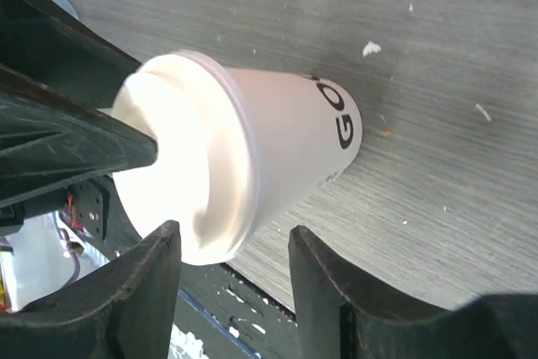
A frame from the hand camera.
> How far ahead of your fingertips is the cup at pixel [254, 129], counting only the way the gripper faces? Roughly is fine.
3 centimetres.
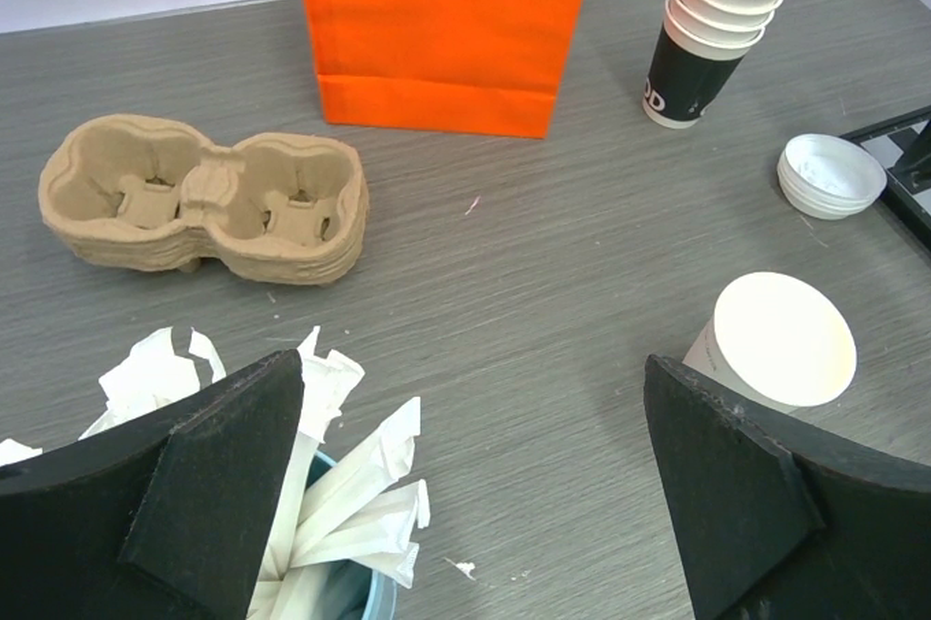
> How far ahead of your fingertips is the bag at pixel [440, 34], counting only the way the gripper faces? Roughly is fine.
38 centimetres.
